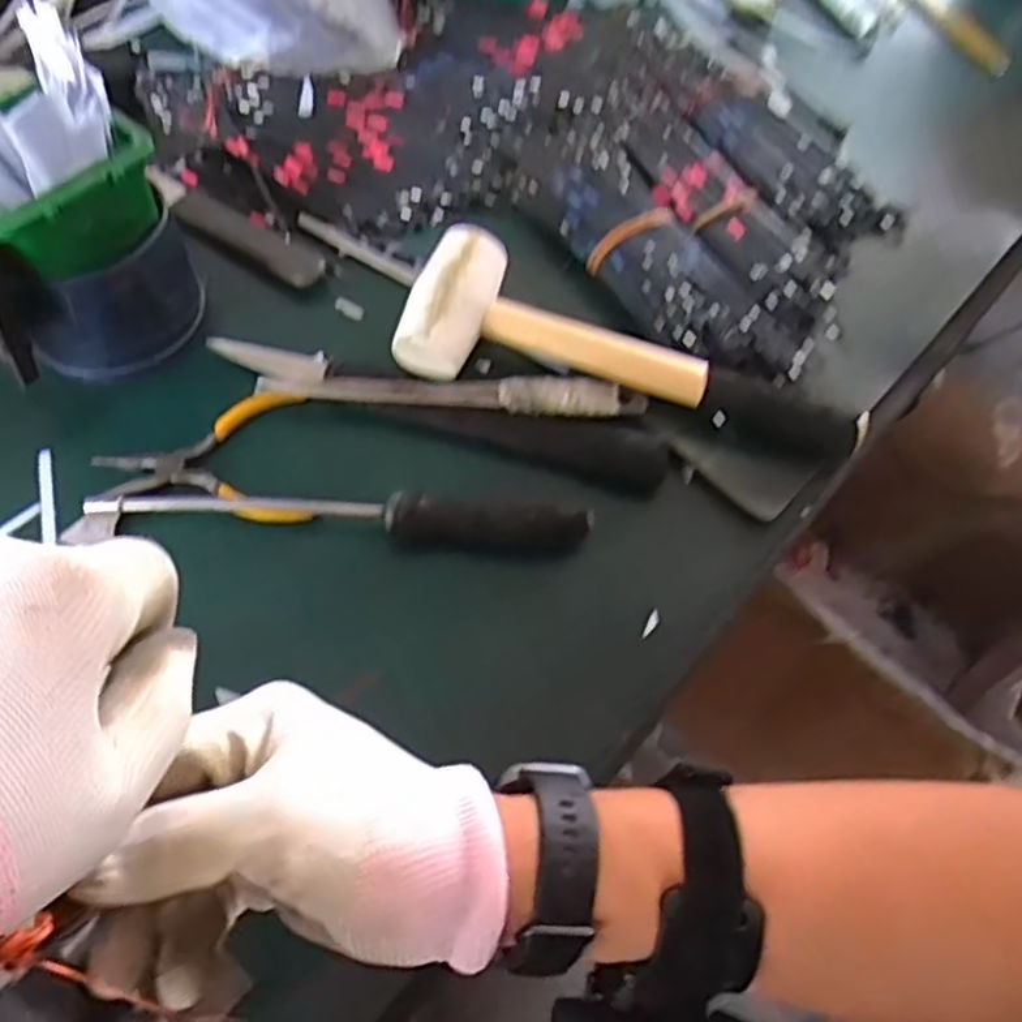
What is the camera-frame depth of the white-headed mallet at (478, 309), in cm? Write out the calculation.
Edges: (432, 252), (851, 454)
Physical span across the line of sight ≈ 25.5 cm
Apparent span = √((851 - 432)² + (454 - 252)²) = 465 px
Focal length ≈ 830 px
Distance = focal length · physical span / apparent span = 830 · 25.5 / 465 = 45.5 cm
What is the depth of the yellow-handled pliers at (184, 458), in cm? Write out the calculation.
Edges: (93, 460), (312, 516)
Physical span across the line of sight ≈ 12.1 cm
Apparent span = √((312 - 93)² + (516 - 460)²) = 226 px
Distance = focal length · physical span / apparent span = 830 · 12.1 / 226 = 44.4 cm
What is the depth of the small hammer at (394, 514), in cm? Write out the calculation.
Edges: (83, 507), (592, 527)
Physical span across the line of sight ≈ 25.6 cm
Apparent span = √((592 - 83)² + (527 - 507)²) = 509 px
Distance = focal length · physical span / apparent span = 830 · 25.6 / 509 = 41.7 cm
